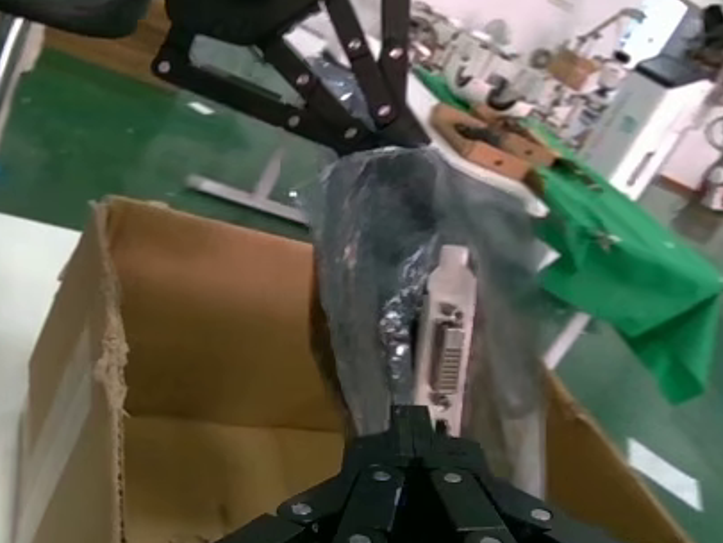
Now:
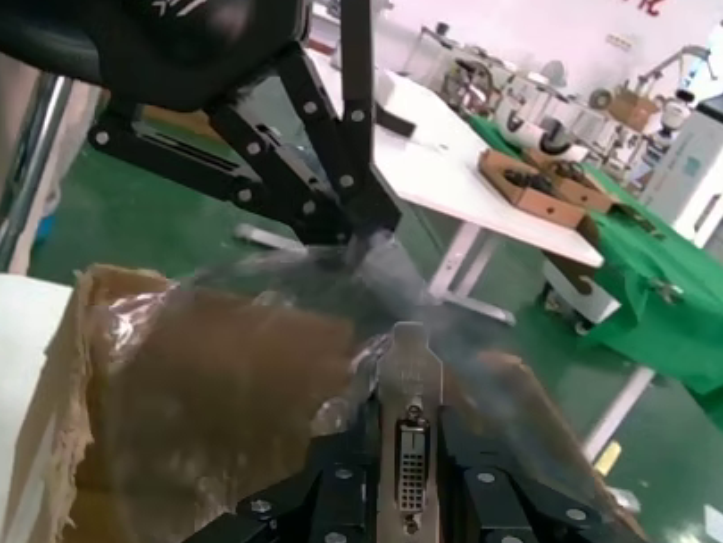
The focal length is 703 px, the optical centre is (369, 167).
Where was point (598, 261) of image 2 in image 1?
[543, 212]
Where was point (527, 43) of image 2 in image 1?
[471, 0]
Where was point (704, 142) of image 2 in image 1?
[640, 101]
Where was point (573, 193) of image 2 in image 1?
[519, 147]
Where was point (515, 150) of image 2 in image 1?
[463, 105]
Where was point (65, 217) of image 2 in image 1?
[7, 164]
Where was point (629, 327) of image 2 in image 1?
[568, 274]
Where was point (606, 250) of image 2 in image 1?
[550, 202]
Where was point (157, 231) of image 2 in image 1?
[106, 180]
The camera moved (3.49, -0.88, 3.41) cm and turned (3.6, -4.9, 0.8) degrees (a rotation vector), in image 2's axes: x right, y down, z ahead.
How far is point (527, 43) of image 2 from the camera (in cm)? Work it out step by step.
Match in image 1: (471, 0)
Lens distortion: small
With the camera's turn undone = (471, 0) rotated by (-3.6, 4.9, -0.8) degrees = (530, 42)
Shift in x = 530 - 527 = 3 px, too small to triangulate
Estimated depth ≈ 686.9 cm
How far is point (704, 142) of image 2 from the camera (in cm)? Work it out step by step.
Match in image 1: (640, 101)
Lens distortion: small
With the camera's turn undone = (640, 101) rotated by (-3.6, 4.9, -0.8) degrees = (710, 139)
Shift in x = 710 - 704 = 6 px, too small to triangulate
Estimated depth ≈ 294.6 cm
